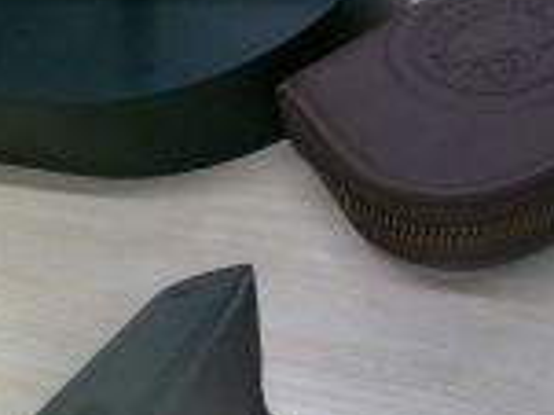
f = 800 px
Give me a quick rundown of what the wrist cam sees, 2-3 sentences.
A pale wood-grain surface with a dark brown zip-up case, embossed on top, at the upper right. A large dark object with a curved edge fills the upper left. A dark grey angular piece, likely a gripper finger, pokes in from the bottom.
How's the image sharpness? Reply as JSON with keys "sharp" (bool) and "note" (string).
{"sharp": false, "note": "soft, low-detail image overall"}
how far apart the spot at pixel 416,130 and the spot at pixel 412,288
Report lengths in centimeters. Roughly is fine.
About 4 cm.
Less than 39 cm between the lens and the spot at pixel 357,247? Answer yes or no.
Yes.
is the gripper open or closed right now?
Can't tell, since only one dark finger-like piece is visible at the bottom edge.
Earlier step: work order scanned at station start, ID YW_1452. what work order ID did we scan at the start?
The scanned work order ID was YW_1452.
